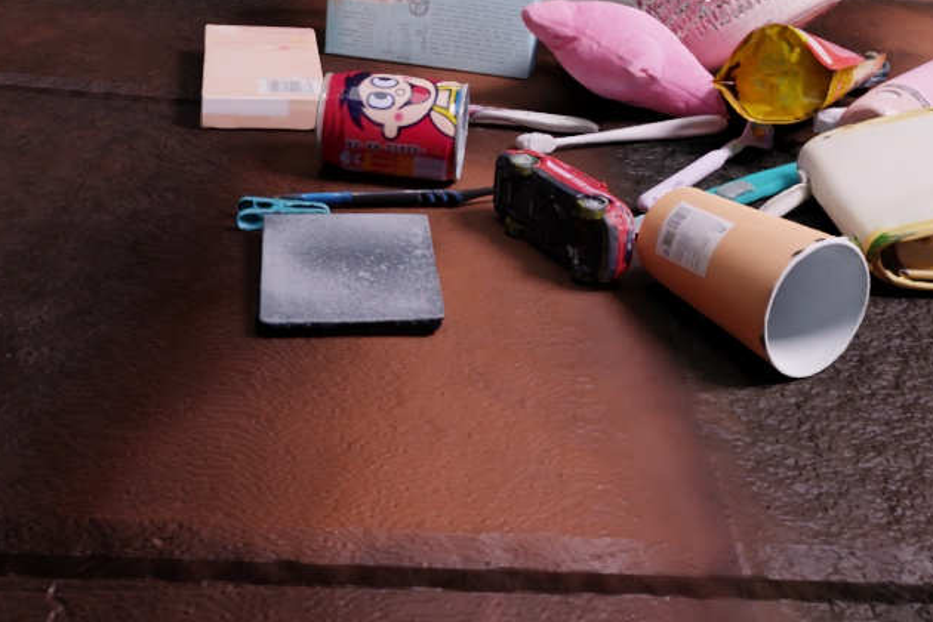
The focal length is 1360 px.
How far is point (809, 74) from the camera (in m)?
1.032
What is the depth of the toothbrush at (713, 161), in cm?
96.8
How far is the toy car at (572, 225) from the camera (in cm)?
82.3
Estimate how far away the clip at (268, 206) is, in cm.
81.4
